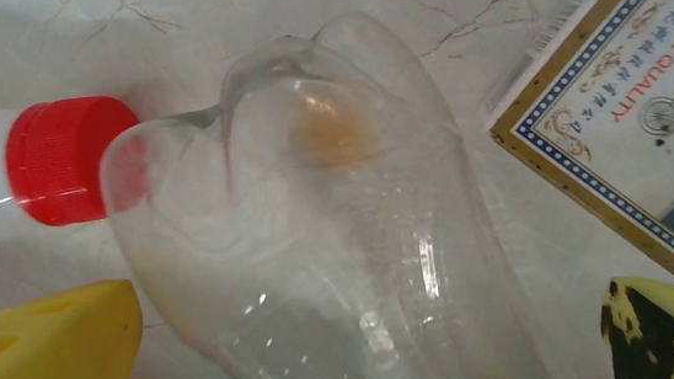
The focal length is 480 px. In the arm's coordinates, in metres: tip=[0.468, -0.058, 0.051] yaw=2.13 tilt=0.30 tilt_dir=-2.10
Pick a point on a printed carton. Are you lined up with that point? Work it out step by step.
Printed carton: pixel (663, 84)
Where the gripper would land: (385, 241)
Error right in the image ≈ 0.055 m
Error up in the image ≈ 0.041 m
Image right, in the arm's axes = (cos(yaw), sin(yaw)) = (cos(2.13), sin(2.13)) = (-0.531, 0.848)
Image up, in the arm's axes = (-sin(yaw), cos(yaw)) = (-0.848, -0.531)
Move = error right × image right + error up × image up = 0.055 × (-0.531, 0.848) + 0.041 × (-0.848, -0.531) = (-0.064, 0.025) m
Target = tip + move = (0.468, -0.058) + (-0.064, 0.025) = (0.404, -0.033) m
Length of the move = √((-0.064)² + 0.025²) = 0.069 m
Lined up (within 0.02 m)? 0.069 ≥ 0.02, so no
